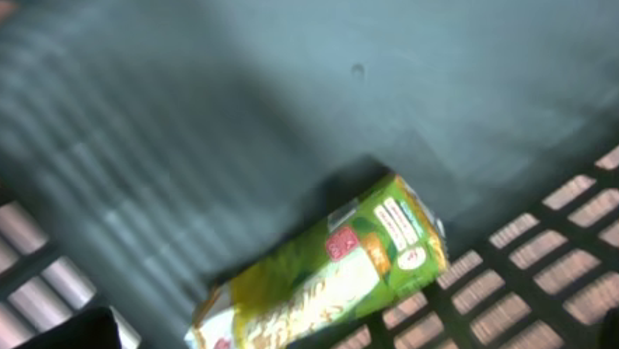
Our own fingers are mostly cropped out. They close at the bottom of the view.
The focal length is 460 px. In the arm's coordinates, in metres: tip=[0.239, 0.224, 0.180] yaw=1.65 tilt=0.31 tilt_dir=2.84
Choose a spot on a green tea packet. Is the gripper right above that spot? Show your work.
Green tea packet: pixel (366, 257)
Where the gripper would land: (314, 186)
Gap right in the image ≈ 0.022 m
Gap up in the image ≈ -0.025 m
Image right, in the arm's axes = (cos(yaw), sin(yaw)) = (cos(1.65), sin(1.65)) = (-0.079, 0.997)
Image up, in the arm's axes = (-sin(yaw), cos(yaw)) = (-0.997, -0.079)
Move = gap right × image right + gap up × image up = 0.022 × (-0.079, 0.997) + (-0.025) × (-0.997, -0.079) = (0.023, 0.024) m
Target = tip + move = (0.239, 0.224) + (0.023, 0.024) = (0.262, 0.248) m
Length of the move = √(0.023² + 0.024²) = 0.033 m
Lined up (within 0.02 m)? 0.033 ≥ 0.02, so no
